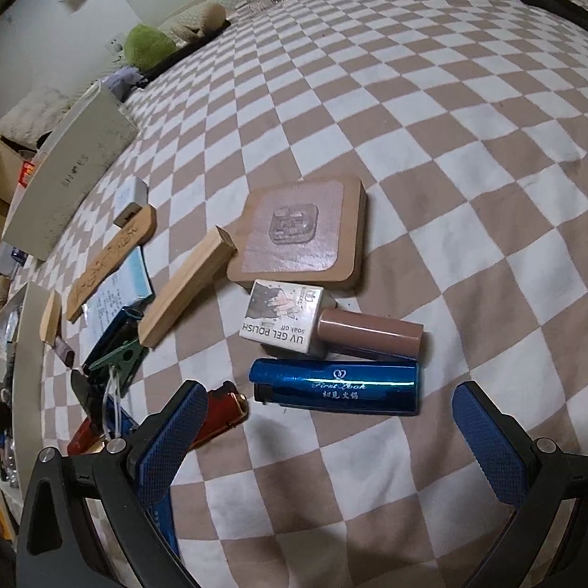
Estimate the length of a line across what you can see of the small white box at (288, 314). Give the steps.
True span: about 3.0 cm
Edges: (281, 347), (295, 284)
Apparent span = sqrt((295 - 281)^2 + (347 - 284)^2) = 65 px
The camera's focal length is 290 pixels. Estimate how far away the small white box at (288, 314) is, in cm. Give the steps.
Distance = focal length * true span / apparent span = 290 * 3.0 / 65 = 13.4 cm
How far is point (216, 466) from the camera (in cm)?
13.3
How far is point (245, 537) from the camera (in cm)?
11.2
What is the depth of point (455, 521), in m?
0.089
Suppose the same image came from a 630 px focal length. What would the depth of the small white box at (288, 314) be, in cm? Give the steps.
Distance = focal length * true span / apparent span = 630 * 3.0 / 65 = 29.1 cm
